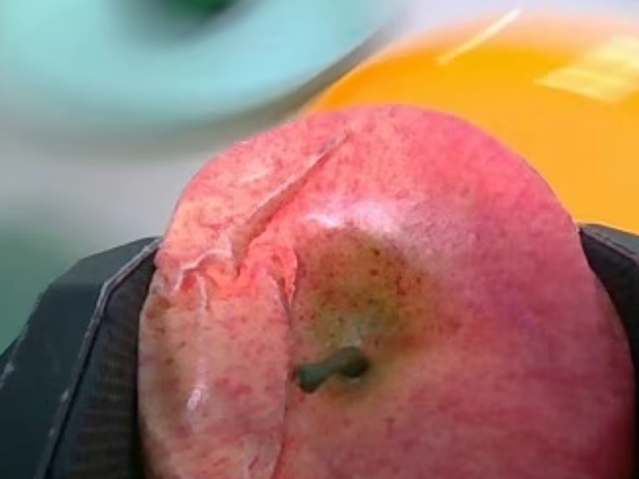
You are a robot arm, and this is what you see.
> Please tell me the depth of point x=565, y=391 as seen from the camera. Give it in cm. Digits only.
7.6
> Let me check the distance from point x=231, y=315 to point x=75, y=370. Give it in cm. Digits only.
1.8
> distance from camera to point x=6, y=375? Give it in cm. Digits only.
6.7
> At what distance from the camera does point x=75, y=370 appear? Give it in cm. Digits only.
6.7
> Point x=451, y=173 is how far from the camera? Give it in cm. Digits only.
8.8
